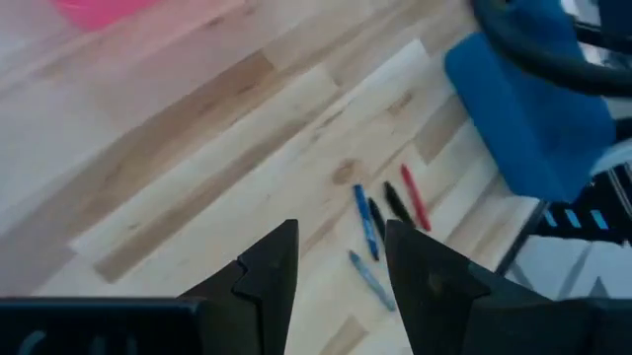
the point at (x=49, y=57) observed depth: 242 millimetres
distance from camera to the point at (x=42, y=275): 232 millimetres
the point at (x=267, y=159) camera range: 311 millimetres
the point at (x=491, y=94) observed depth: 394 millimetres
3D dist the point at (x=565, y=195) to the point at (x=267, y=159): 387 millimetres
